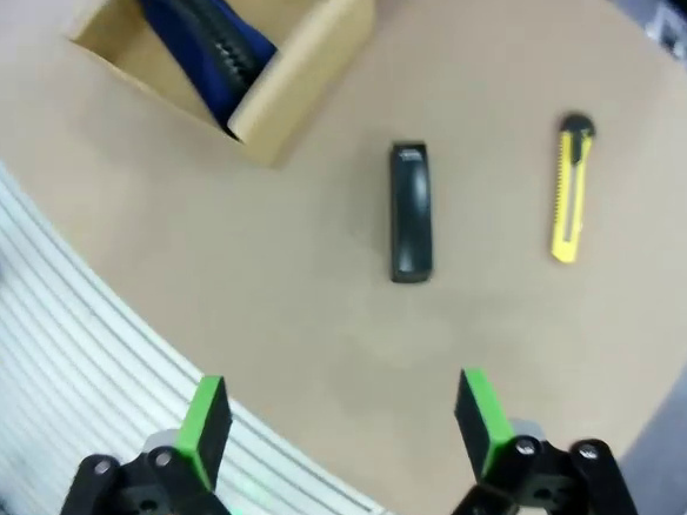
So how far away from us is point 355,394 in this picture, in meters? 0.379 meters.
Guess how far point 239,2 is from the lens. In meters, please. 0.392 meters.
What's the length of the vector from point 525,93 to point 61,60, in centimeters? 53.4 centimeters.
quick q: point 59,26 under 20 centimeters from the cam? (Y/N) N.
